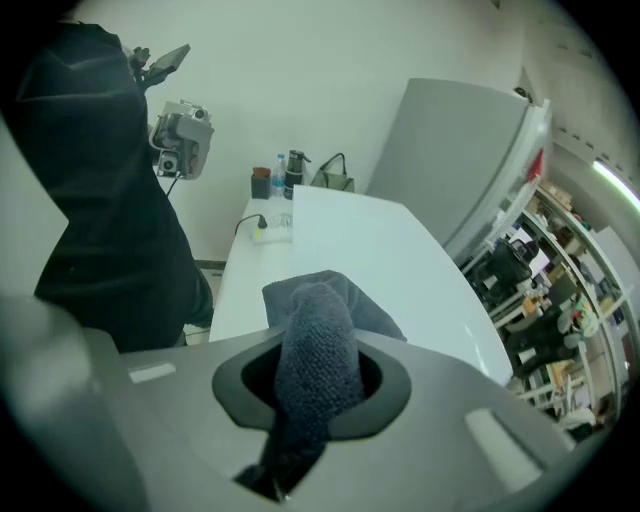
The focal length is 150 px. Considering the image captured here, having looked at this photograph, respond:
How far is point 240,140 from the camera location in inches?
23.72

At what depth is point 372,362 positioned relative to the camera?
6.6cm

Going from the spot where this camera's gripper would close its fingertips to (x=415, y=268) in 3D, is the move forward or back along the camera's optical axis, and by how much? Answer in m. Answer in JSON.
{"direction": "forward", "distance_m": 0.075}

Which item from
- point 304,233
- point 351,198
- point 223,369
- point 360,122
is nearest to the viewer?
point 223,369

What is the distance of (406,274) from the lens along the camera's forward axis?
6.72 inches

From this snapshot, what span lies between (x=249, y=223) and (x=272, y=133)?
47.0 centimetres

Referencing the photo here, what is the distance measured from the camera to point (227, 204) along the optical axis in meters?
0.834

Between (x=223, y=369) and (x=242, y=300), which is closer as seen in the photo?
(x=223, y=369)

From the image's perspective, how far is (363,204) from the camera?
0.297 metres

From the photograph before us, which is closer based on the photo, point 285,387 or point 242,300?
point 285,387

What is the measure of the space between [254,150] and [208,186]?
357mm

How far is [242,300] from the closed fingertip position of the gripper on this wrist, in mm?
319

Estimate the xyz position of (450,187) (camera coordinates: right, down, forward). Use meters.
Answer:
(0.441, -0.219, 0.387)

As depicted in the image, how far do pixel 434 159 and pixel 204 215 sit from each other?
4.149 ft

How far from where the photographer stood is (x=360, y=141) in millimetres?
672

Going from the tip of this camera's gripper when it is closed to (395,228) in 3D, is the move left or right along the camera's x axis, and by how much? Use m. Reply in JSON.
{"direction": "right", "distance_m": 0.145}

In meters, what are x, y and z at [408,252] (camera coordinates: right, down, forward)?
(0.134, 0.000, 0.206)

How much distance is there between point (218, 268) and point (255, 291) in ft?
3.530

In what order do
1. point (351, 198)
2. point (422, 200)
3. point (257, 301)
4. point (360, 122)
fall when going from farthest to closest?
point (360, 122) → point (422, 200) → point (257, 301) → point (351, 198)

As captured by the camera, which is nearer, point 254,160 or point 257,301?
point 257,301

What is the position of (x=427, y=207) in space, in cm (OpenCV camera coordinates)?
(40.6, -17.0, 48.1)

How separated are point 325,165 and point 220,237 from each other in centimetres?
87.3

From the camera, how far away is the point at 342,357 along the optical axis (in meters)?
0.067

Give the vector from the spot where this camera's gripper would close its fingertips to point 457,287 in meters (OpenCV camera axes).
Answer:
(0.213, -0.001, 0.068)

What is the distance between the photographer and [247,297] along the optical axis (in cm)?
36.3

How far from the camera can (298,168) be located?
0.691m

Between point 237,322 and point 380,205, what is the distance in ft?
1.401
